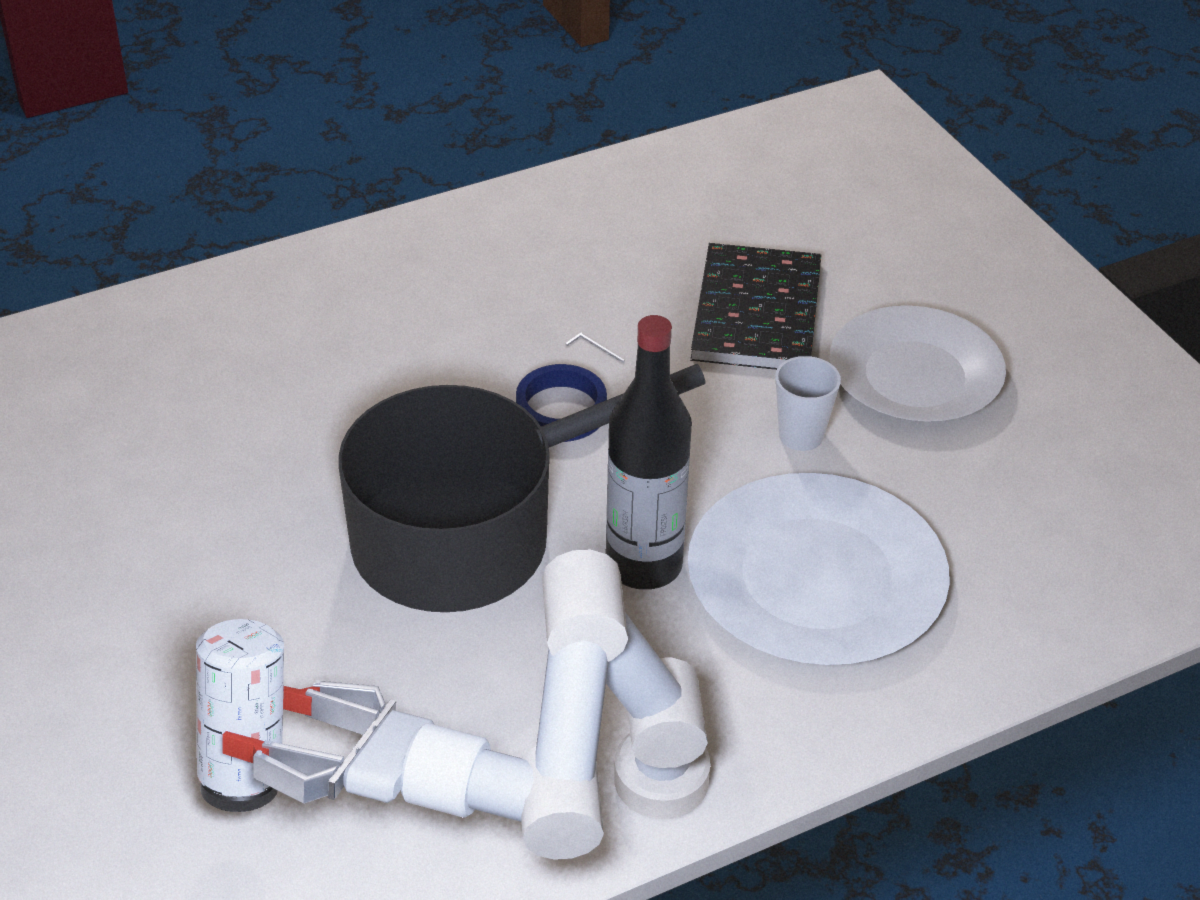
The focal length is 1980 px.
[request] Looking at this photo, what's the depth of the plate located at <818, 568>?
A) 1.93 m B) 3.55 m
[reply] A)
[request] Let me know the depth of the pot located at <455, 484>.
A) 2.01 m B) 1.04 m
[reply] A)
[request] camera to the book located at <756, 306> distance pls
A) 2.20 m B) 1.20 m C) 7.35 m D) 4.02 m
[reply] A)
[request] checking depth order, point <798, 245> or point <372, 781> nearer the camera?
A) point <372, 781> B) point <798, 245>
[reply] A)
